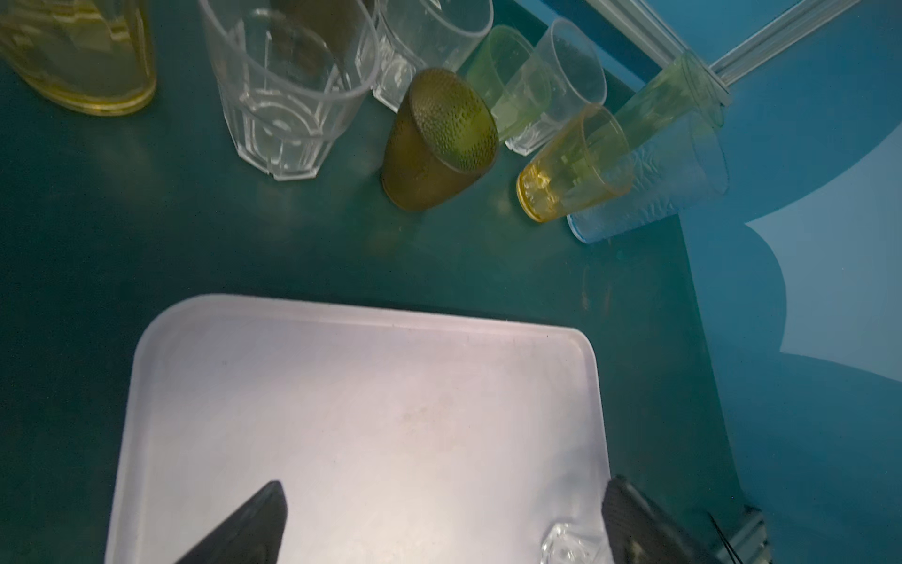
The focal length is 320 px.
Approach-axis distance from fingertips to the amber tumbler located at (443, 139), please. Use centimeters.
16.8
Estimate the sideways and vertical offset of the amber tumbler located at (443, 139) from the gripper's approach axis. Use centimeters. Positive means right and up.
(0.2, 8.8)
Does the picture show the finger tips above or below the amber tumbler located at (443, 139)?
below
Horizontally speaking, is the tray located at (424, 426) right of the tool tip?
no
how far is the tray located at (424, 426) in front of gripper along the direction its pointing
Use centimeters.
11.8
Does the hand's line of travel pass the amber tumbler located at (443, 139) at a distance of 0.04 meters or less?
no
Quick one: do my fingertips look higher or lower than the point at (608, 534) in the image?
higher
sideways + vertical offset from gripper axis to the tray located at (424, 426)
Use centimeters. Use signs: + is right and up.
(-1.3, -9.4)
